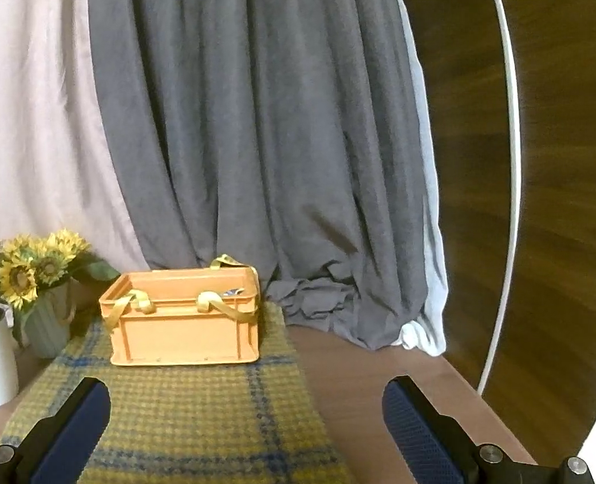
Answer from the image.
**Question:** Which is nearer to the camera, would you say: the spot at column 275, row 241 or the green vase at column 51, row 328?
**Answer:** green vase at column 51, row 328

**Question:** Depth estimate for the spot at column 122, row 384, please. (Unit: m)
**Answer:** 0.520

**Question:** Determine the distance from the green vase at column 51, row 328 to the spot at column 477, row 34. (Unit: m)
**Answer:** 0.965

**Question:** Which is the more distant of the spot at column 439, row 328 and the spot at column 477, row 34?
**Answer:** spot at column 439, row 328

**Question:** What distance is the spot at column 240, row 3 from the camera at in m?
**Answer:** 0.609

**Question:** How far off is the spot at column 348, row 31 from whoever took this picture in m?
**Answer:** 0.578

